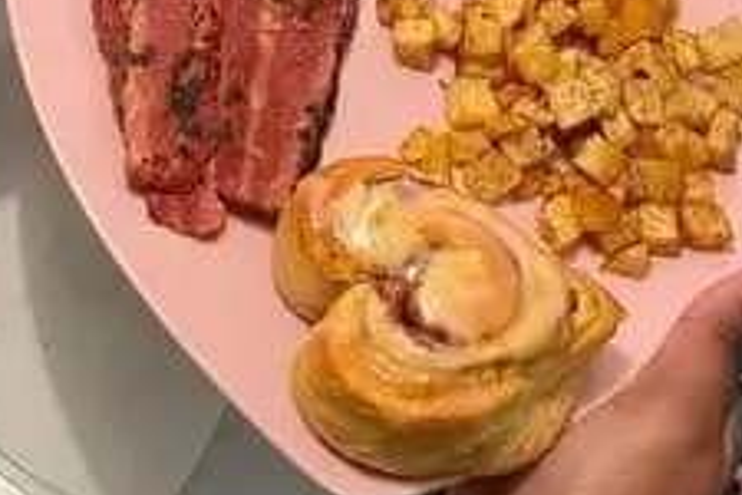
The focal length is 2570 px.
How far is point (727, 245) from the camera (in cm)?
87.6
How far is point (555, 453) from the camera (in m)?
0.863
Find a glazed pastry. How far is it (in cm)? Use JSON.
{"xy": [430, 325], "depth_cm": 81.6}
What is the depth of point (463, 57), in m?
0.907
